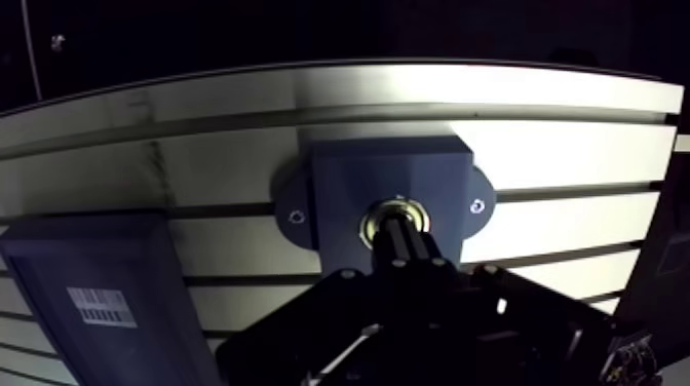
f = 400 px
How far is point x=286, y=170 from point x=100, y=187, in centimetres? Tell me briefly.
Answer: Straight line: 11.4 centimeters.
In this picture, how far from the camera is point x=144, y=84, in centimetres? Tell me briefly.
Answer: I'd estimate 18.0 centimeters.
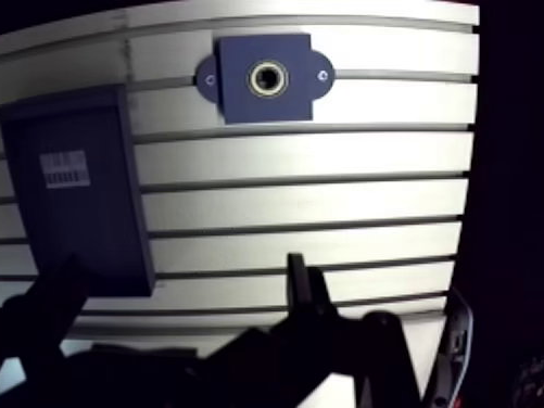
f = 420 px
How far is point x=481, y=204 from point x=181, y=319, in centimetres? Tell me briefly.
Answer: Straight line: 138.1 centimeters.
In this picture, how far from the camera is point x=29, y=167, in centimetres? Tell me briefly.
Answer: I'd estimate 36.4 centimeters.
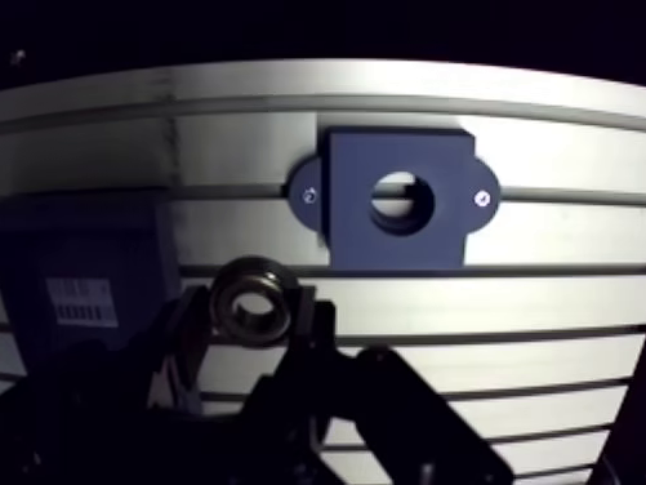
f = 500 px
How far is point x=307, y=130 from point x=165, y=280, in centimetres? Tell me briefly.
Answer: Straight line: 11.5 centimeters.
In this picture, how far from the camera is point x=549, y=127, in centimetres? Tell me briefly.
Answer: I'd estimate 25.9 centimeters.
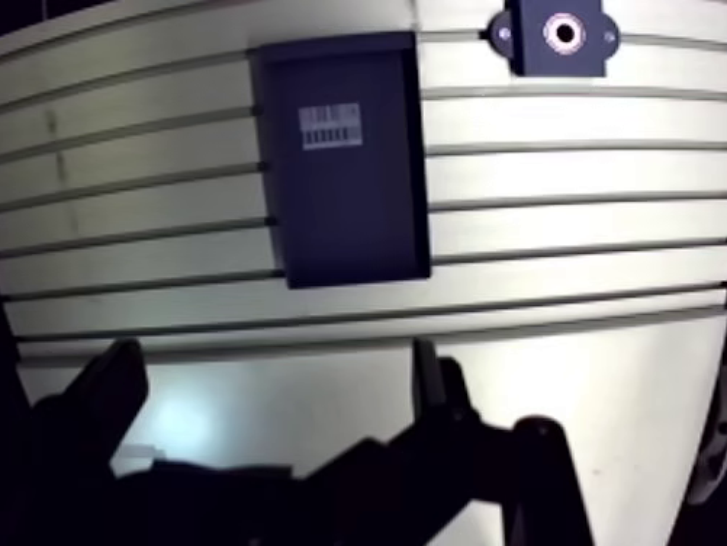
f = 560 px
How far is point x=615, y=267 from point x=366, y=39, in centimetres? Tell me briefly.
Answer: Straight line: 31.6 centimeters.
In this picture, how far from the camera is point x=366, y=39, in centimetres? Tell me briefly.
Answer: I'd estimate 41.1 centimeters.
